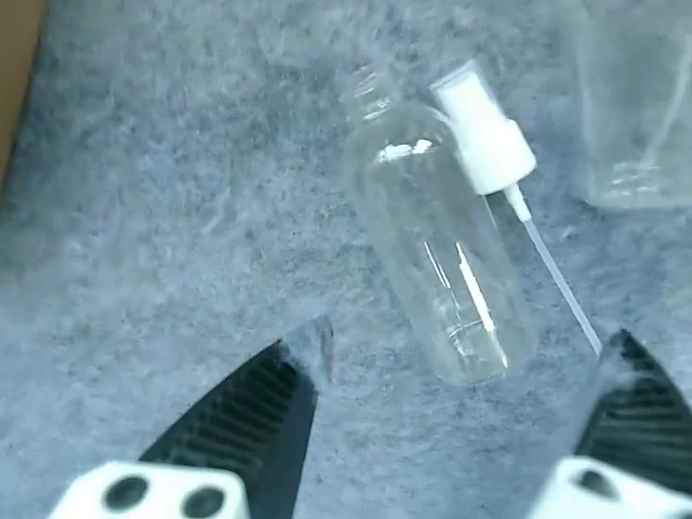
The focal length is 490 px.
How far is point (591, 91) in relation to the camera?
169 mm

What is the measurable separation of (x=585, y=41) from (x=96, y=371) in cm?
23.2

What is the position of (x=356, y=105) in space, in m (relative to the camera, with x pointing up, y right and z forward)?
(0.055, 0.004, 0.173)

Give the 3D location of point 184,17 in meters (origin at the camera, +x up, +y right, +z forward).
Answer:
(0.082, -0.055, 0.166)

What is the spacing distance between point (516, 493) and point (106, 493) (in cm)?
21.2

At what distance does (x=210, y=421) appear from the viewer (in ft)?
0.30

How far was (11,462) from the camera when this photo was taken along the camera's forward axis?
236 millimetres

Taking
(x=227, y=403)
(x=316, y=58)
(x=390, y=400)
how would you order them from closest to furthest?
(x=227, y=403)
(x=316, y=58)
(x=390, y=400)

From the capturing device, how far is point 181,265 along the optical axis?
0.645ft

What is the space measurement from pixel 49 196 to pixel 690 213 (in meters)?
0.24

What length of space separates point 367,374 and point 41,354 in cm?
14.2

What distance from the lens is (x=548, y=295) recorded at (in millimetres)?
196

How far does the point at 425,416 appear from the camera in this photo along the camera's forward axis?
219 mm

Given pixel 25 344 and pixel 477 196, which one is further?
pixel 25 344

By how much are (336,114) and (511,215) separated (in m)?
0.08

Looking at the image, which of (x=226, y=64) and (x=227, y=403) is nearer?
(x=227, y=403)

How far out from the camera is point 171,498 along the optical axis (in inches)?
2.77

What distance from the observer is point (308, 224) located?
189 millimetres

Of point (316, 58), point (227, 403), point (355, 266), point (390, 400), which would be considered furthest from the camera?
point (390, 400)

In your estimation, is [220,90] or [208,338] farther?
[208,338]

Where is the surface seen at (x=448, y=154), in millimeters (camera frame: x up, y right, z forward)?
(38, 37, 178)

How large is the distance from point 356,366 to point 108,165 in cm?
12.7

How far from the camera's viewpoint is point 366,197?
18.4 cm
